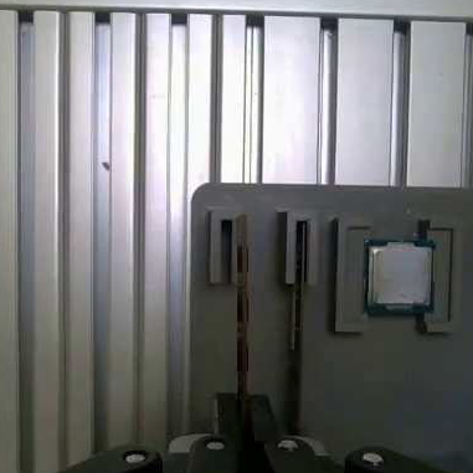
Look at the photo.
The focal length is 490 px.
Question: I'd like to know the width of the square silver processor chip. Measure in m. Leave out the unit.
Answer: 0.034

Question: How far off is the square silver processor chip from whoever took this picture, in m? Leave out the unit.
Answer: 0.244

